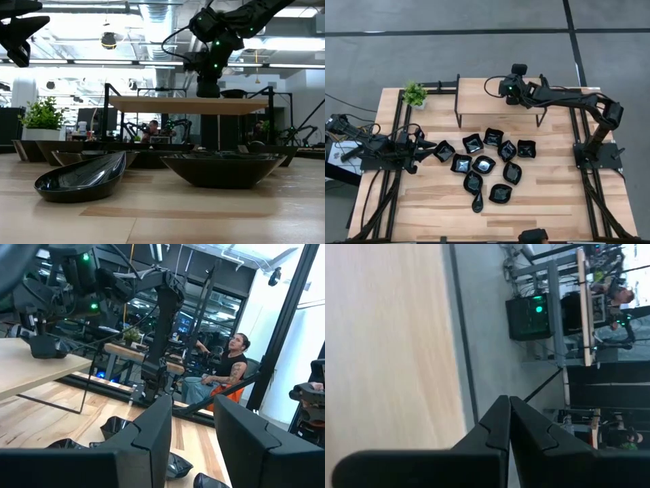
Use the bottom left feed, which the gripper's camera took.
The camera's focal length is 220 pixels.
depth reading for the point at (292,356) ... 3.5 metres.
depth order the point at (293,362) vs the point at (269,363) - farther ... The point at (293,362).
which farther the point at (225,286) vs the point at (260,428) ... The point at (225,286).
